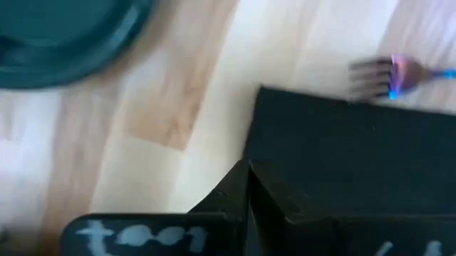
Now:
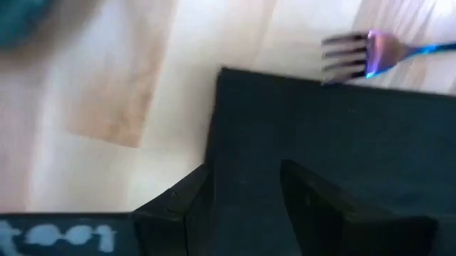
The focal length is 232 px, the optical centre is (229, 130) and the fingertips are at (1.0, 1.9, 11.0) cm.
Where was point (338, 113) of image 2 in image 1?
[363, 129]
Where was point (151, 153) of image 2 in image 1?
[195, 155]
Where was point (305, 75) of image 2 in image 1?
[334, 94]
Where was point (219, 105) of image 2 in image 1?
[257, 118]
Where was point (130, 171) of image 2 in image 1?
[177, 171]
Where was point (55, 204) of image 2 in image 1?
[115, 199]
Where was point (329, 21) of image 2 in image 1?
[355, 47]
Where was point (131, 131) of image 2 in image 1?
[180, 135]
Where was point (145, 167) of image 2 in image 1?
[190, 167]
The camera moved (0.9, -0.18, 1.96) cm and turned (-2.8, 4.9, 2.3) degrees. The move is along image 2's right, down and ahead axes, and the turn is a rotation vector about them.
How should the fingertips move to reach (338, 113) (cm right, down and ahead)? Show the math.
In image 1: (363, 129)
Lens distortion: small
Without the rotation = (363, 129) rotated by (2.8, -4.9, -2.3) degrees = (338, 113)
Parallax in x = 338 - 338 = 0 px, too small to triangulate
Depth by eye: about 13.5 cm
Right of the camera = (x - centre x) * depth / focal length = (338 - 229) * 13.5 / 232 = 6.3 cm
Down from the camera = (y - centre y) * depth / focal length = (113 - 130) * 13.5 / 232 = -1.0 cm
From the fingertips = (right, down, depth) - fingertips = (6.3, -1.0, 13.5) - (1.0, 1.9, 11.0) = (5.3, -2.9, 2.5) cm
Between the fingers? no
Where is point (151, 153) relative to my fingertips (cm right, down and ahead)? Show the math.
In image 1: (195, 155)
Lens distortion: small
Without the rotation = (195, 155) rotated by (2.8, -4.9, -2.3) degrees = (175, 146)
Parallax in x = 175 - 151 = 24 px
Pixels from centre = 175 - 229 = -54 px
Depth = (focal length * move right - pixels from centre * move ahead) / parallax = (232 * 0.9 - (-54) * 1.96) / 24 = (208.8 - (-105.84)) / 24 = 314.64 / 24 = 13.1 cm
Right of the camera = (x - centre x) * depth / focal length = (151 - 229) * 13.1 / 232 = -4.4 cm
Down from the camera = (y - centre y) * depth / focal length = (153 - 130) * 13.1 / 232 = 1.3 cm
From the fingertips = (right, down, depth) - fingertips = (-4.4, 1.3, 13.1) - (1.0, 1.9, 11.0) = (-5.4, -0.6, 2.1) cm
Between the fingers? no
